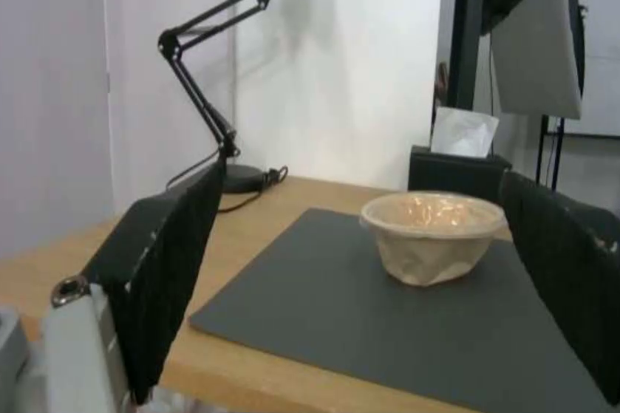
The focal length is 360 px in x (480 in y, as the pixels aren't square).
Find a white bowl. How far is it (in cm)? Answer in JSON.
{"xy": [433, 236], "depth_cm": 40.9}
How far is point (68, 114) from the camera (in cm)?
93.8
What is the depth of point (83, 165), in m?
0.991
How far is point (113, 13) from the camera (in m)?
1.023
